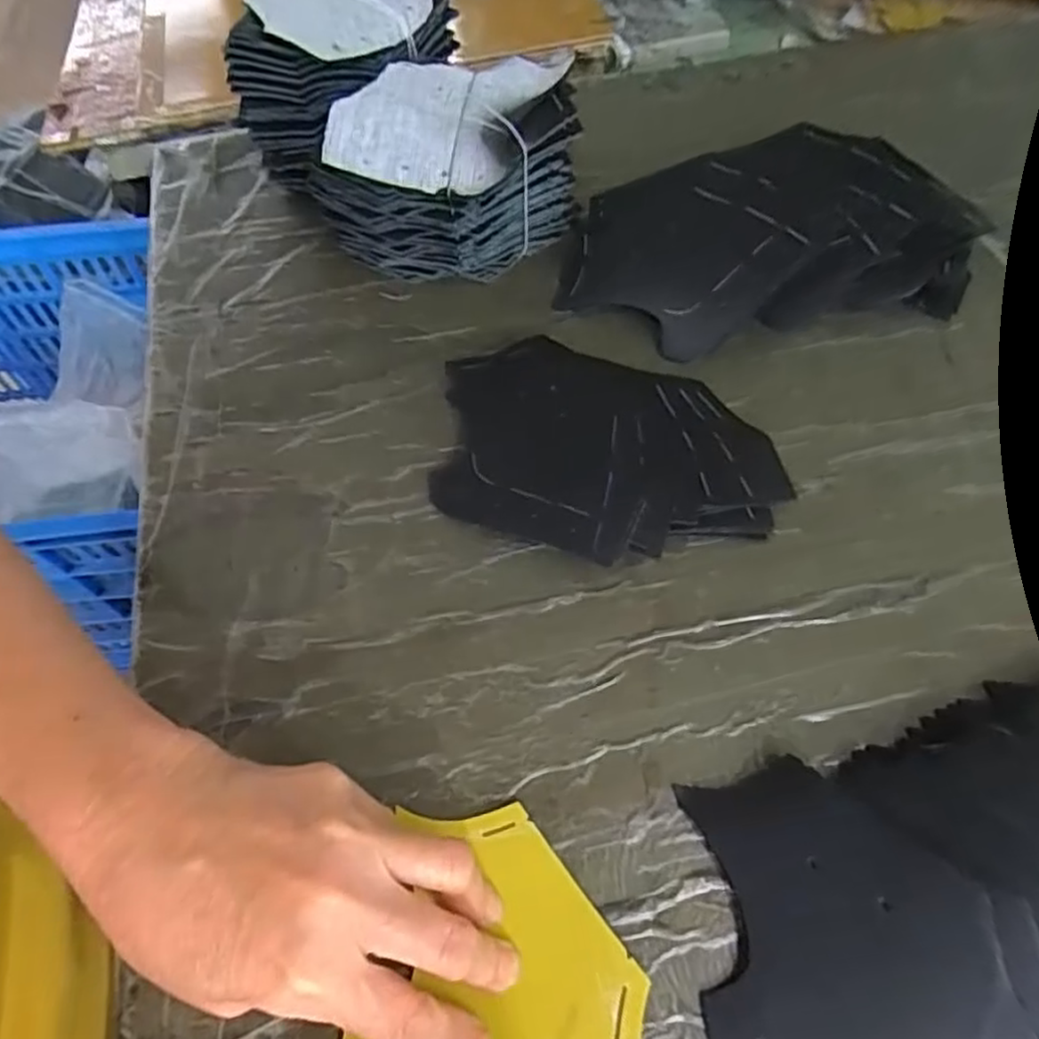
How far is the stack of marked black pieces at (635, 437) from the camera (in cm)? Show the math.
Edge pixels: (446, 395), (796, 496)
Physical size ≈ 19.0 cm
Size in pixels = √((796 − 446)² + (496 − 395)²) = 364 px
Focal length ≈ 710 px
Distance = focal length × physical size ÷ size in pixels = 710 × 19.0 ÷ 364 = 37.1 cm
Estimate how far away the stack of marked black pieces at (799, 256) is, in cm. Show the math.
Edge pixels: (553, 300), (992, 226)
Physical size ≈ 27.6 cm
Size in pixels = √((992 − 553)² + (300 − 226)²) = 445 px
Distance = focal length × physical size ÷ size in pixels = 710 × 27.6 ÷ 445 = 44.0 cm
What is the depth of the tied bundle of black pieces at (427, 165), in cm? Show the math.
Edge pixels: (307, 181), (575, 179)
Physical size ≈ 16.3 cm
Size in pixels = √((575 − 307)² + (181 − 179)²) = 268 px
Distance = focal length × physical size ÷ size in pixels = 710 × 16.3 ÷ 268 = 43.2 cm
